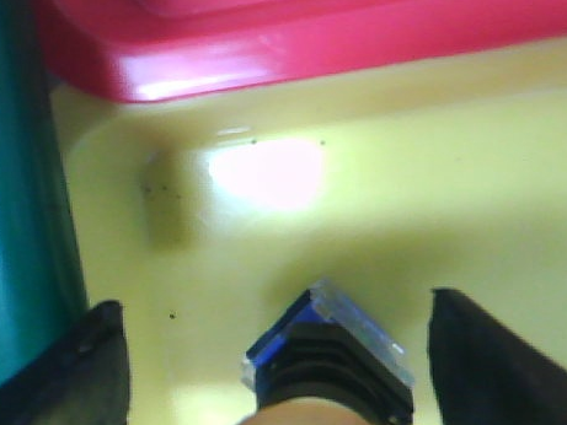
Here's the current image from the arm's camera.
What's the z-distance of the spot at (255, 204) from the camera, in m? Leave out the unit.
0.177

Find the depth of the spot at (326, 28). Give it in m. Leave out the unit.
0.138

What's nearer the camera in this picture, the spot at (191, 210) or the spot at (465, 380)?
spot at (465, 380)

What is the depth value of the spot at (80, 106), in m? Leave out the unit.
0.145

